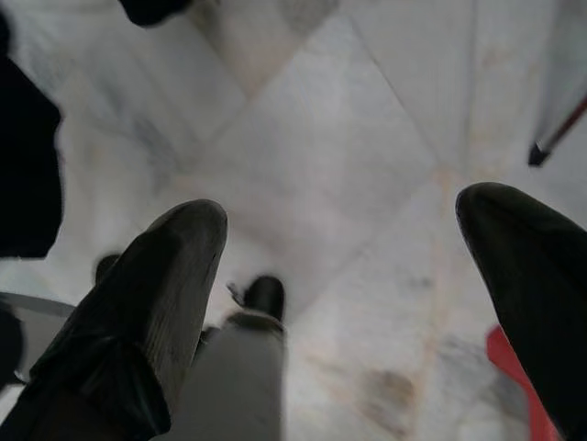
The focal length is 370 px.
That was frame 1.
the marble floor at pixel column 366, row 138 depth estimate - 63.7 centimeters
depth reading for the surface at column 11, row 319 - 36.0 centimeters
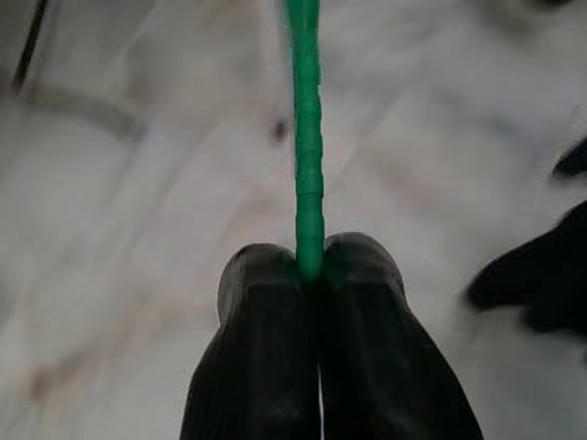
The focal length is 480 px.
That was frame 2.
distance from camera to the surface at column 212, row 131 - 90.5 centimeters
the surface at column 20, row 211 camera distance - 86.2 centimeters
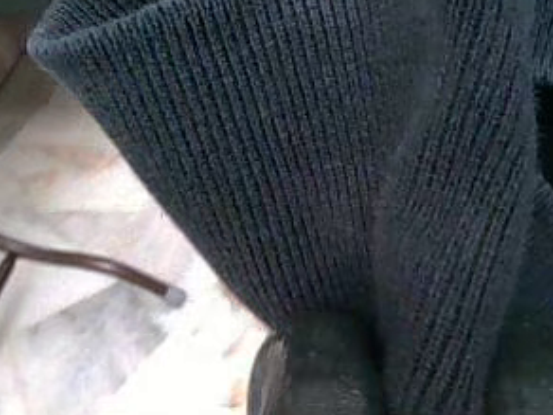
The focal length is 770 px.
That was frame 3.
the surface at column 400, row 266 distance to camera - 7.7 centimeters
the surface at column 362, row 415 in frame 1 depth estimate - 64.5 centimeters
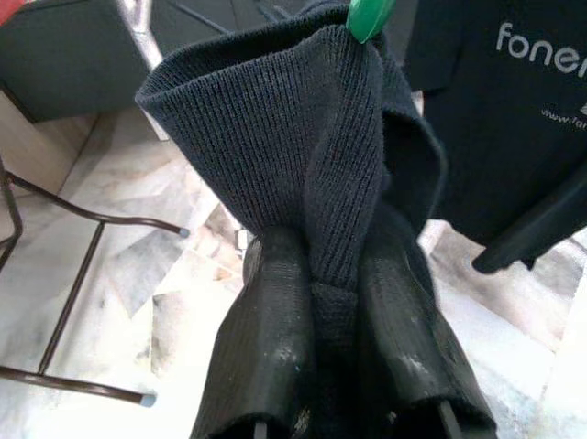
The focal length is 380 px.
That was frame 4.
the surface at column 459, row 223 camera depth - 75.0 centimeters
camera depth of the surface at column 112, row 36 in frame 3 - 8.9 centimeters
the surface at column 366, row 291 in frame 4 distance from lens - 6.3 centimeters
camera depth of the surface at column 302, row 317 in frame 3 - 9.2 centimeters
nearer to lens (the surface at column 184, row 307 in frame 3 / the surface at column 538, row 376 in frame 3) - The surface at column 538, row 376 in frame 3
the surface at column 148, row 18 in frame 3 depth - 8.8 centimeters
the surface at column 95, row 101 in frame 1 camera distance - 65.1 centimeters
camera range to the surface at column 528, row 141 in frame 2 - 85.9 centimeters
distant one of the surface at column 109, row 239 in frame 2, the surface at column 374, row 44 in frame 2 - The surface at column 374, row 44 in frame 2
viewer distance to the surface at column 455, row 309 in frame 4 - 83.4 centimeters
